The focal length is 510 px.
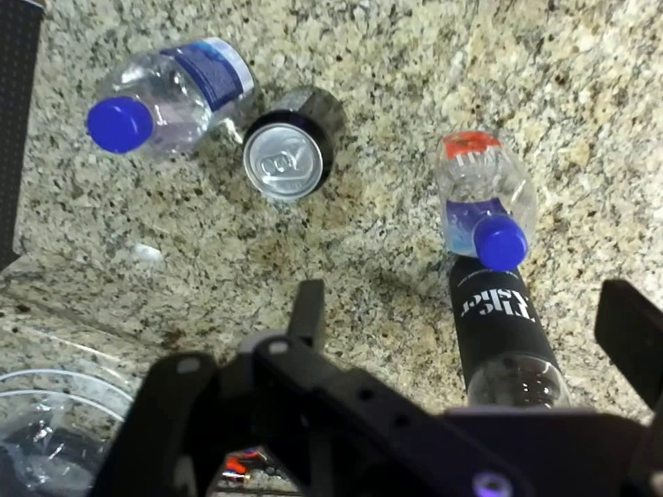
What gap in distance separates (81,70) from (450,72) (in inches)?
12.64

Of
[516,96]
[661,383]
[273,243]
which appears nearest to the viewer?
[661,383]

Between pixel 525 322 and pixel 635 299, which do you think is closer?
pixel 635 299

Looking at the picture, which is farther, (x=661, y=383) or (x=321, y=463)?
(x=661, y=383)

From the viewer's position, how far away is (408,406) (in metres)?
0.088

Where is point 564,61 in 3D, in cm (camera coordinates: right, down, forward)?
(19.3, -15.5, 40.6)

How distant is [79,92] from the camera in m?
0.471

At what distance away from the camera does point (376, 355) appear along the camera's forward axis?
0.568 meters

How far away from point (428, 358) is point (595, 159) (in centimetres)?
27.0

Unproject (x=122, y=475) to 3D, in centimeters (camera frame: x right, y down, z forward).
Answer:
(-3.2, 3.5, 8.2)

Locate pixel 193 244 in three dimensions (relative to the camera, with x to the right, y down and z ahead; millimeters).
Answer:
(-140, -4, 530)

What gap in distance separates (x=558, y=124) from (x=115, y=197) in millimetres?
421

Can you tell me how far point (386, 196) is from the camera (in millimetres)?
480

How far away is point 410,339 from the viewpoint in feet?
1.811

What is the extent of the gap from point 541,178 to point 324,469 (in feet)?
1.367

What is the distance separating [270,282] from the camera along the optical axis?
0.540 metres

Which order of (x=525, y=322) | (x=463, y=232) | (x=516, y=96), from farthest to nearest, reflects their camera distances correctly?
(x=516, y=96)
(x=525, y=322)
(x=463, y=232)

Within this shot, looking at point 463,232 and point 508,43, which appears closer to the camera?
point 463,232

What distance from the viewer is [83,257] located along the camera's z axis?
1.812ft

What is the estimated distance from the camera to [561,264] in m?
0.489

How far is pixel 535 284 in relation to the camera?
0.502 metres

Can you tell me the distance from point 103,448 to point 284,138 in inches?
14.04

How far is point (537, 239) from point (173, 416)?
0.451 m
